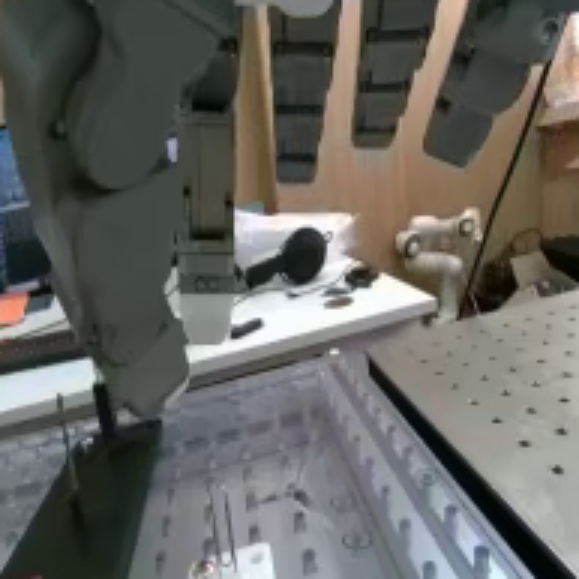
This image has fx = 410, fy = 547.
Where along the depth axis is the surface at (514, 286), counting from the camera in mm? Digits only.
2911
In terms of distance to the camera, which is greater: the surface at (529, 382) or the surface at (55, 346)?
surface at (55, 346)
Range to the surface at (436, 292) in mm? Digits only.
2846
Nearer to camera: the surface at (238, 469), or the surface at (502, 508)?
surface at (502, 508)
